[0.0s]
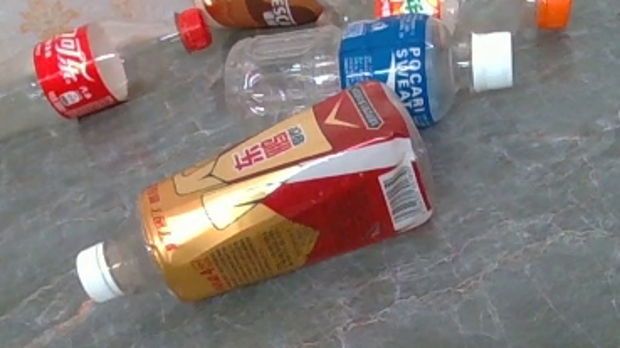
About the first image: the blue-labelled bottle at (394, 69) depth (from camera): 0.347 metres
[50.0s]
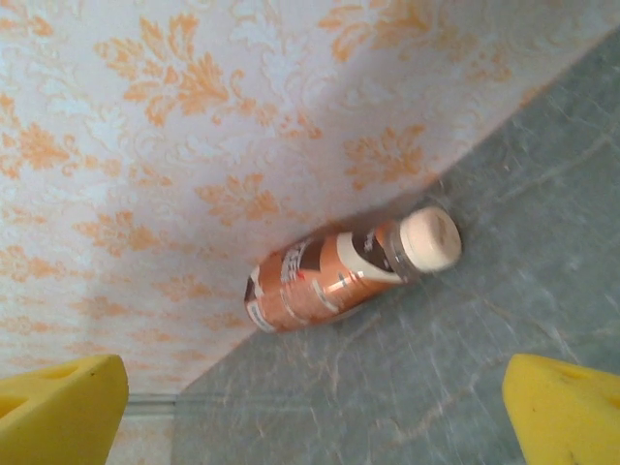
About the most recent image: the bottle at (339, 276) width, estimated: 0.045 metres
